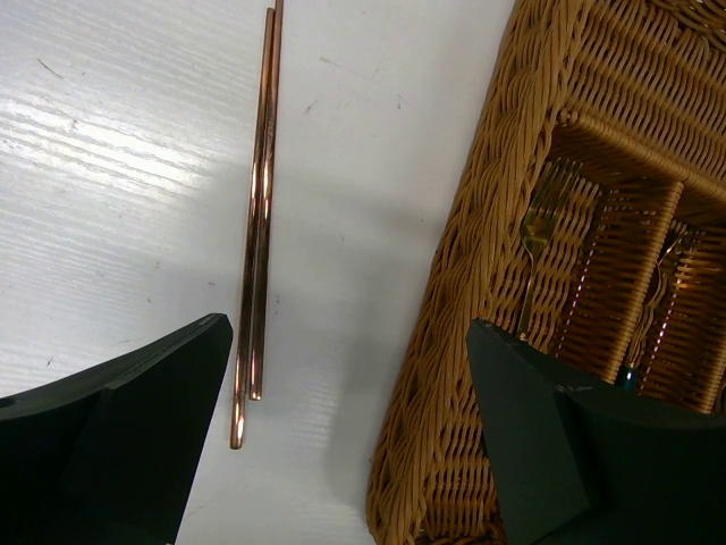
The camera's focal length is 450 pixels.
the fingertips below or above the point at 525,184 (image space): below
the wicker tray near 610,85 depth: 28cm
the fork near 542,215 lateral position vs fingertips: 12cm right
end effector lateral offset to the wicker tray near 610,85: 16cm right
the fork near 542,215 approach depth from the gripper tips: 12cm
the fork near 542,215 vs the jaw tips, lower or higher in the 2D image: higher
